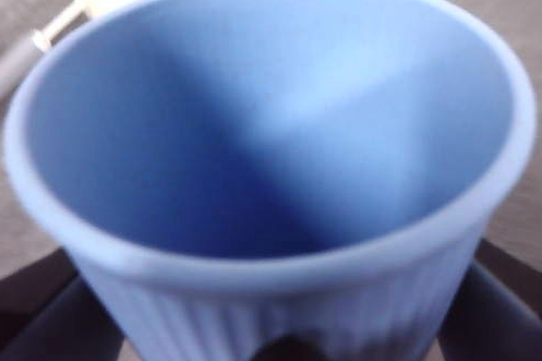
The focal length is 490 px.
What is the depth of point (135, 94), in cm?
10.3
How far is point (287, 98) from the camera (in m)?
0.122
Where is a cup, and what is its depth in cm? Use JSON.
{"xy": [266, 159], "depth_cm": 13.1}
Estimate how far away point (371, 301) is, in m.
0.058
